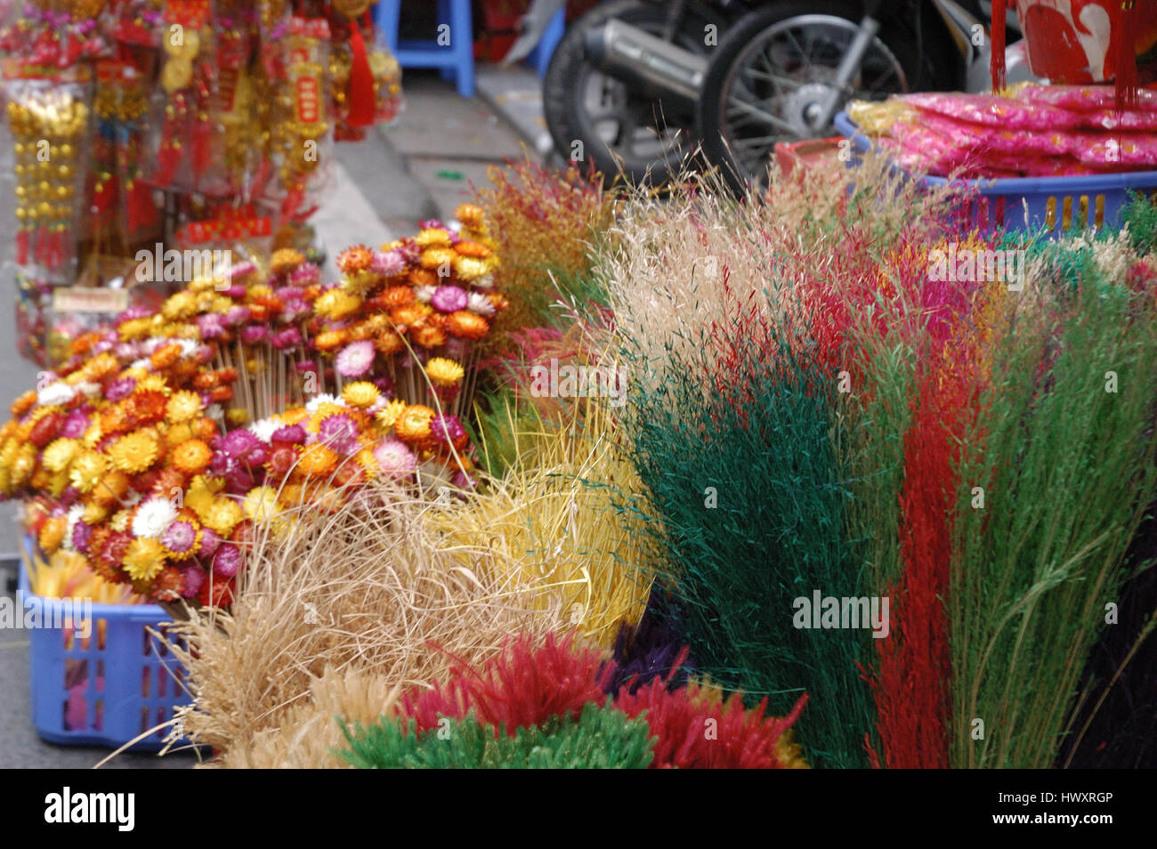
camera depth of the motorcycle exhaust pipe: 4.4 m.
distance camera to the red dyed grass bundle located at column 582, row 683: 1.6 m.
distance from camera to the green dyed grass bundle located at column 756, row 527: 1.6 m.
